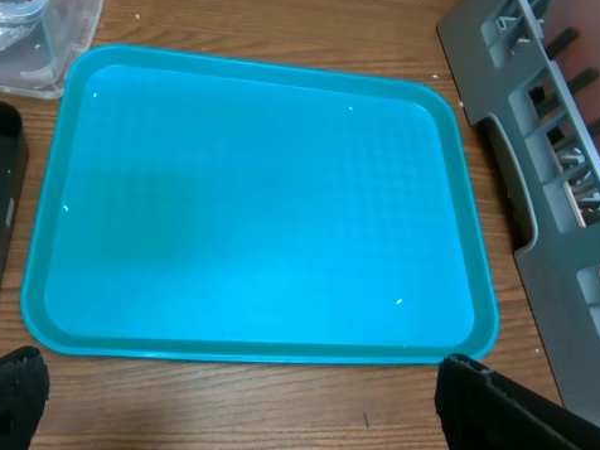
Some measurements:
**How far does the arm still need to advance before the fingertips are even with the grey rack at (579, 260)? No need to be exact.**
0.23 m

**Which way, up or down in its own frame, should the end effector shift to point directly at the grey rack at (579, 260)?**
Down

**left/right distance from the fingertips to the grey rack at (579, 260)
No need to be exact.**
Right: 0.29 m

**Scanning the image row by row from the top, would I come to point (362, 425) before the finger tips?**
No

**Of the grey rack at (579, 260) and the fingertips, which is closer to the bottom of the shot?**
The fingertips

